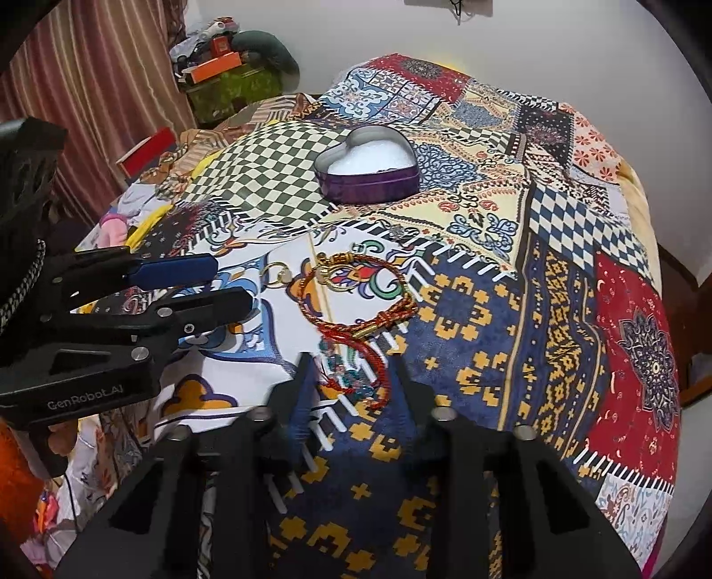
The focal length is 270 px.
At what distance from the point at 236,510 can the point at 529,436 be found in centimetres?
8.1

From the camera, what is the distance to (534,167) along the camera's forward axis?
0.290 metres

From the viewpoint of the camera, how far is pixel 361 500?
7.1 cm

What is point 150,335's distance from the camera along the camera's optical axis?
8.5 cm

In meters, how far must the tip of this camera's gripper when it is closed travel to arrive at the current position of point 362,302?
0.037

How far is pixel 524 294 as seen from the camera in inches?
5.55

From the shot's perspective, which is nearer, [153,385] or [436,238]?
[153,385]

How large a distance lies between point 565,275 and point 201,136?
3.566 feet

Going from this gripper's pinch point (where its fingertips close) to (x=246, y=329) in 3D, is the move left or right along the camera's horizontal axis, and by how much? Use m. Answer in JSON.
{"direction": "left", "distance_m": 0.051}

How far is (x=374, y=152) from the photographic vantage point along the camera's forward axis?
25.3 cm

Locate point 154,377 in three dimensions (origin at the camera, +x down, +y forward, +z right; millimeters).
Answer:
(28, 72, -64)

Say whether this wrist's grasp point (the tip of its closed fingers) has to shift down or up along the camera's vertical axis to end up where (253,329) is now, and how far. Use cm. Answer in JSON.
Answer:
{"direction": "up", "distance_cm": 1.9}

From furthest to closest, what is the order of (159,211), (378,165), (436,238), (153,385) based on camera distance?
(159,211) > (378,165) > (436,238) > (153,385)

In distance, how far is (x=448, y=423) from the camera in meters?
0.071

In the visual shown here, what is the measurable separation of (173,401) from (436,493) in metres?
0.113

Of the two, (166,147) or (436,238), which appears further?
(166,147)

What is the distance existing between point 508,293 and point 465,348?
5.0cm

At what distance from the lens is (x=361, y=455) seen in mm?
84

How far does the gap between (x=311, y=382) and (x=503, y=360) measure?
0.089m

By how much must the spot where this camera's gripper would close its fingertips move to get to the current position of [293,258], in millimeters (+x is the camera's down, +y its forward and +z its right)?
(-59, 41, -35)

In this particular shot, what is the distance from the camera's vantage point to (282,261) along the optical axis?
6.66 inches

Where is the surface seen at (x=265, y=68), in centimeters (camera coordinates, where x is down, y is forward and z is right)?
(-133.9, 116.4, -47.8)

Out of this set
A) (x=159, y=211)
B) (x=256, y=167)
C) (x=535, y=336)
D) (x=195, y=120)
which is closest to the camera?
(x=535, y=336)

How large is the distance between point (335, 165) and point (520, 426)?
0.858ft

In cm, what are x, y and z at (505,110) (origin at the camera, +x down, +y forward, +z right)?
(-43.6, 46.0, 37.5)

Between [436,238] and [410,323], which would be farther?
[436,238]

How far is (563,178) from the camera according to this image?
271mm
